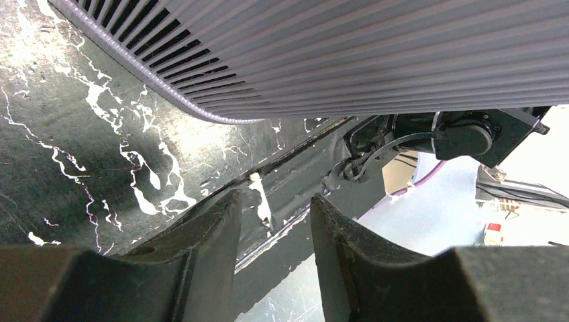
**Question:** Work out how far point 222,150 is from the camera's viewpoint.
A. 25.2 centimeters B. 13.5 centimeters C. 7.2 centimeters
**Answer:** A. 25.2 centimeters

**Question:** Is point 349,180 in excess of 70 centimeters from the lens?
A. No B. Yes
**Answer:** A. No

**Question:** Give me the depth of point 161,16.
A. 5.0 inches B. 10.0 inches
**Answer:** A. 5.0 inches

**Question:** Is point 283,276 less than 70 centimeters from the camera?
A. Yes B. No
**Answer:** A. Yes

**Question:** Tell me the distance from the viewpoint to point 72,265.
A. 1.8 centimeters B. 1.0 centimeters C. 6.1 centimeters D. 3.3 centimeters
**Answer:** D. 3.3 centimeters

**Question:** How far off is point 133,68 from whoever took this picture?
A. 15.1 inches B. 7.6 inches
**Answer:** B. 7.6 inches

